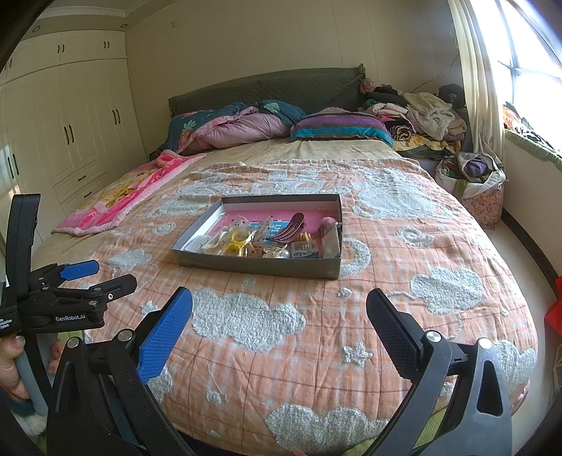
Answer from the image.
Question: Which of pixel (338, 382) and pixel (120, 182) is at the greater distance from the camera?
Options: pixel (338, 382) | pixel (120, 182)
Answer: pixel (120, 182)

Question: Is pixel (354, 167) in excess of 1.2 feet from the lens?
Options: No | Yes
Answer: Yes

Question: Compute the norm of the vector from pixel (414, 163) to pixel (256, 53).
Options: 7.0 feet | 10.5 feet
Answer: 7.0 feet

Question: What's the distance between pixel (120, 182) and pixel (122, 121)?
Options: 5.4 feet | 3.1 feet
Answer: 5.4 feet

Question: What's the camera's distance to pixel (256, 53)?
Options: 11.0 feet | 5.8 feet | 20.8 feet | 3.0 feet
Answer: 5.8 feet

